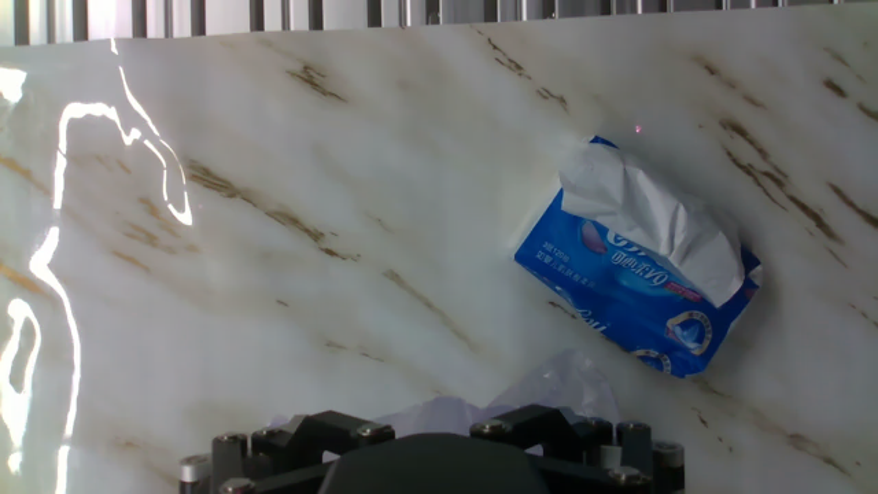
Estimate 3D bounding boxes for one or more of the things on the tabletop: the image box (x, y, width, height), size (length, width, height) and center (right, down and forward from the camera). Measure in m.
blue tissue pack: [514, 189, 247, 188], [0.138, 0.088, 0.055], [0.121, 0.015, 0.394] m

